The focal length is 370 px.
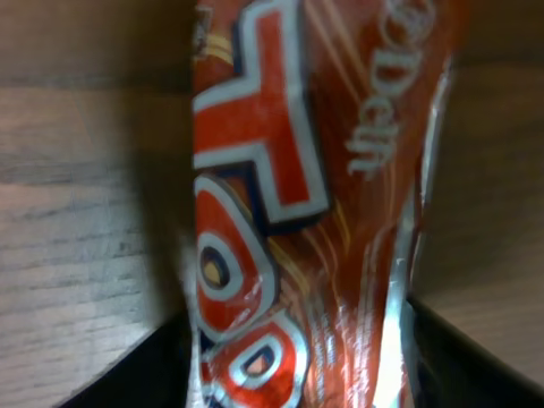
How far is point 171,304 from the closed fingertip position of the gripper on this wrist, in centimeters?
3.0

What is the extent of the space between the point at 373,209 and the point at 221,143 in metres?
0.03

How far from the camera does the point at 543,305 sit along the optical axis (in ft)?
0.34

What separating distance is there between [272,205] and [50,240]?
5.7cm

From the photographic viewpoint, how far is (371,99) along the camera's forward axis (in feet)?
0.20

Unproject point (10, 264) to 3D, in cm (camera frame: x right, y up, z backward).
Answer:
(-6.1, -1.4, -8.8)

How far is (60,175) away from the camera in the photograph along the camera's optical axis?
81 millimetres

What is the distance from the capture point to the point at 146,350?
70 millimetres

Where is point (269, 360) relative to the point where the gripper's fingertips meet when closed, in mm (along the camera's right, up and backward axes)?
(-4, 2, 20)

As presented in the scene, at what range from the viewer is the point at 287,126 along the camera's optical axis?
0.201 feet

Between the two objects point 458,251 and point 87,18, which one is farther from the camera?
point 458,251

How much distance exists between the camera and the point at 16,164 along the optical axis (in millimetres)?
80

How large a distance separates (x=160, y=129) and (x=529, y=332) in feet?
0.39

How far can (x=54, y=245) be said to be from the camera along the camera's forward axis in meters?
0.09

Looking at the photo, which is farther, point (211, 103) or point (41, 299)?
point (41, 299)

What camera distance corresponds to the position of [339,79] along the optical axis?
0.198 feet

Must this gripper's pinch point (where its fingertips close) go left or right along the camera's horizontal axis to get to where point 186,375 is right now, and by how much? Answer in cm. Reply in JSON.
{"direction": "left", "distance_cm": 2.4}

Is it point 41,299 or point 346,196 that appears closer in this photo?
point 346,196

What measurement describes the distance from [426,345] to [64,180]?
0.09m

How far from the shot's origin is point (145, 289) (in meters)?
0.09

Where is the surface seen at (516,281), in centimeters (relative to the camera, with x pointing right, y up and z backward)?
(6.9, -2.2, -10.0)

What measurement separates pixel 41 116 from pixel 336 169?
0.201 ft

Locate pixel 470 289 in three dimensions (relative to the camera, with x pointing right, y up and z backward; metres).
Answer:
(0.056, -0.024, -0.100)

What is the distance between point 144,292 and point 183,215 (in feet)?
0.08
